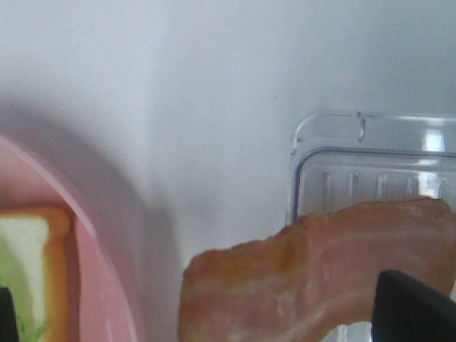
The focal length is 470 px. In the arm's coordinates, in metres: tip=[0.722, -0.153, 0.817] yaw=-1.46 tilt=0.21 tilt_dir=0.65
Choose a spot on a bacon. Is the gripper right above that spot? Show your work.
Bacon: pixel (259, 301)
Where the gripper would land: (186, 312)
Gap right in the image ~ 0.018 m
Gap up in the image ~ 0.002 m
Image right, in the arm's axes = (cos(yaw), sin(yaw)) = (cos(-1.46), sin(-1.46)) = (0.111, -0.994)
Image up, in the arm's axes = (-sin(yaw), cos(yaw)) = (0.994, 0.111)
Move = gap right * image right + gap up * image up = 0.018 * (0.111, -0.994) + 0.002 * (0.994, 0.111) = (0.004, -0.018) m
Goal = tip + move = (0.722, -0.153) + (0.004, -0.018) = (0.726, -0.171) m
Distance to move = sqrt(0.004**2 + (-0.018)**2) = 0.018 m
Lined up (within 0.02 m)? 0.018 < 0.02, so yes
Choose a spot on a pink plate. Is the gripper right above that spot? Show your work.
Pink plate: pixel (0, 175)
Where the gripper would land: (186, 312)
Gap right in the image ~ -0.089 m
Gap up in the image ~ 0.022 m
Image right, in the arm's axes = (cos(yaw), sin(yaw)) = (cos(-1.46), sin(-1.46)) = (0.111, -0.994)
Image up, in the arm's axes = (-sin(yaw), cos(yaw)) = (0.994, 0.111)
Move = gap right * image right + gap up * image up = -0.089 * (0.111, -0.994) + 0.022 * (0.994, 0.111) = (0.012, 0.091) m
Goal = tip + move = (0.722, -0.153) + (0.012, 0.091) = (0.734, -0.062) m
Distance to move = sqrt(0.012**2 + 0.091**2) = 0.092 m
Lined up (within 0.02 m)? 0.092 >= 0.02, so no
